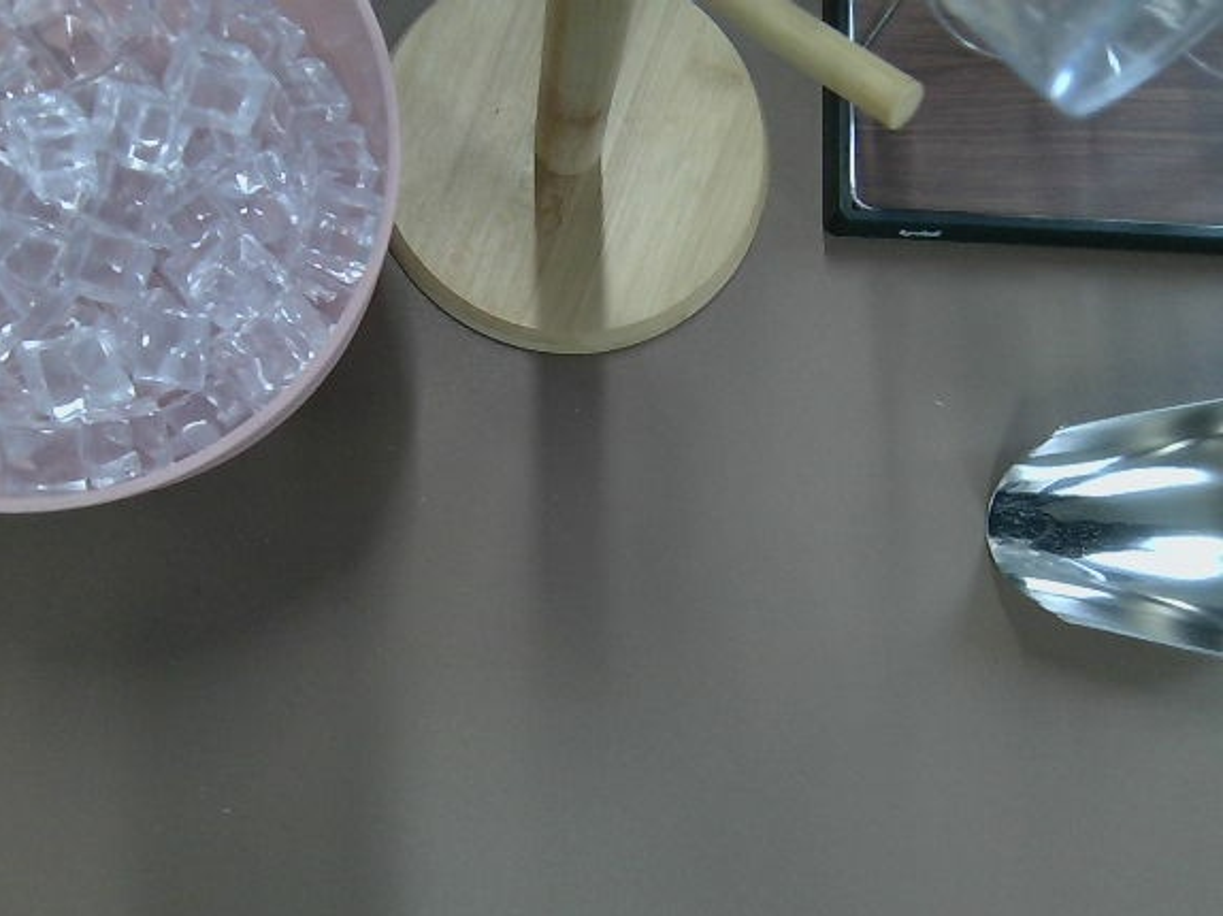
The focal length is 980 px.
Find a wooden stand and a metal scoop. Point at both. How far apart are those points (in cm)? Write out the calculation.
Wooden stand: at (574, 171), depth ≈ 35.8 cm
Metal scoop: at (1115, 525), depth ≈ 35.2 cm
Offset across the image ≈ 23.2 cm
Depth offset = 35.8 − 35.2 = 0.6 cm
Straight-line distance = √(offset across the image² + depth offset²) = √(23.2² + 0.6²) = 23.2 cm
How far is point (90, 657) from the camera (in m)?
0.344
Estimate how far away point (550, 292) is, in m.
0.357
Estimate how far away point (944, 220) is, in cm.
36.9
